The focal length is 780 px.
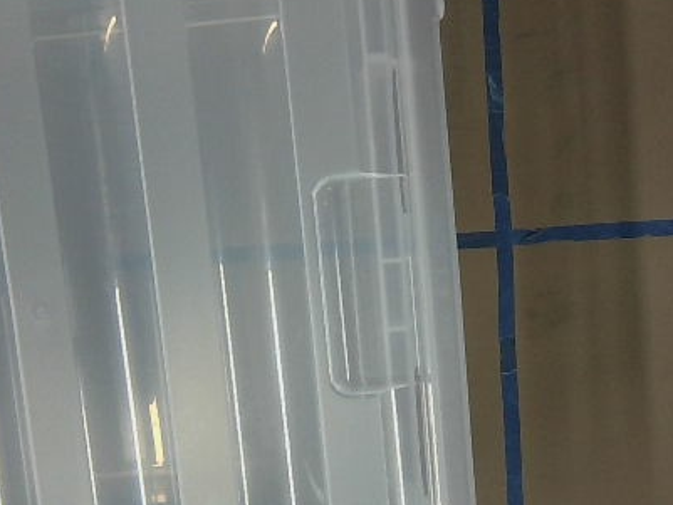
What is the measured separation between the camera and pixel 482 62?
1.539ft

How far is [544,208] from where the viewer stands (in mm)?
469

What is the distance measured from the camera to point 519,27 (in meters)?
0.47

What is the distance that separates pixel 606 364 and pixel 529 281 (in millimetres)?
72

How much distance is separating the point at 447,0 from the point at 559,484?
1.005ft

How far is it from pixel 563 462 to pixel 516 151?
197mm

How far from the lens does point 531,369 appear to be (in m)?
0.48

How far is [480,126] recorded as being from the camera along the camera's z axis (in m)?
0.47

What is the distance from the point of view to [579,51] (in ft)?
1.51

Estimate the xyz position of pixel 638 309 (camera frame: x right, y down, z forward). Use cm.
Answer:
(18.6, 3.5, 46.5)

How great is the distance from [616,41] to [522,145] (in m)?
0.08

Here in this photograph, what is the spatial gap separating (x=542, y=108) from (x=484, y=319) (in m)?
0.13

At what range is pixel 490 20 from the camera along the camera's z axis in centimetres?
46.7

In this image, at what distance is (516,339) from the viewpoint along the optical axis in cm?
47.7

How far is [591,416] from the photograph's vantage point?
0.47 m

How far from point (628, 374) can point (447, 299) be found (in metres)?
0.20

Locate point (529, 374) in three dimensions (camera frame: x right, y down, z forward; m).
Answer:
(0.120, 0.077, 0.477)

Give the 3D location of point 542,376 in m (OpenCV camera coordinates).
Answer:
(0.129, 0.078, 0.476)
